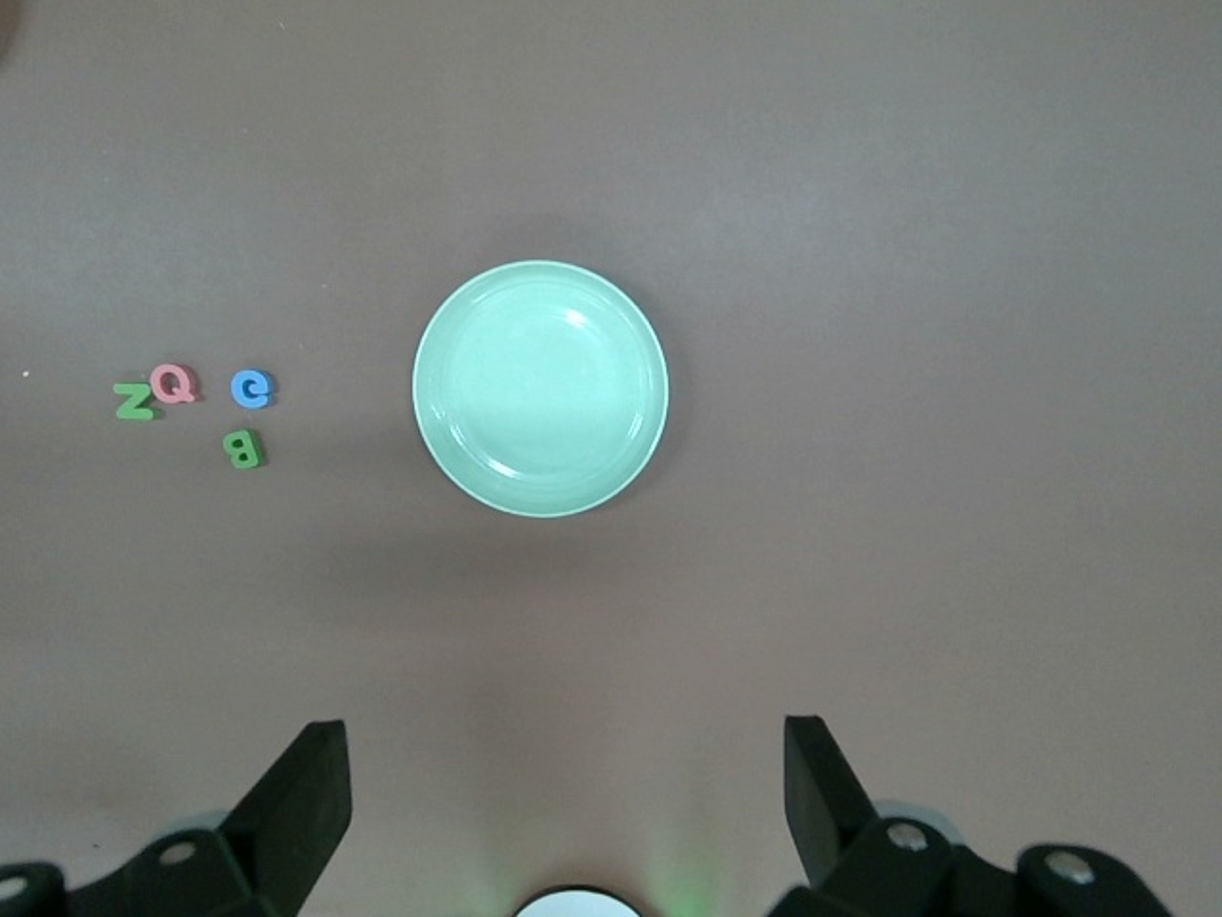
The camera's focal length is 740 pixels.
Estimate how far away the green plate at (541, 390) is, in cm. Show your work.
Physical size ~ 19.7 cm
Edges: (540, 262), (540, 516)
Size in the image = 516 - 262 = 254 px
Depth = focal length * physical size / size in the image = 740 * 19.7 / 254 = 57.4 cm
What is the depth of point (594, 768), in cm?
65.6
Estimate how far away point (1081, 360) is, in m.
0.573
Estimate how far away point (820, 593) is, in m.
0.618
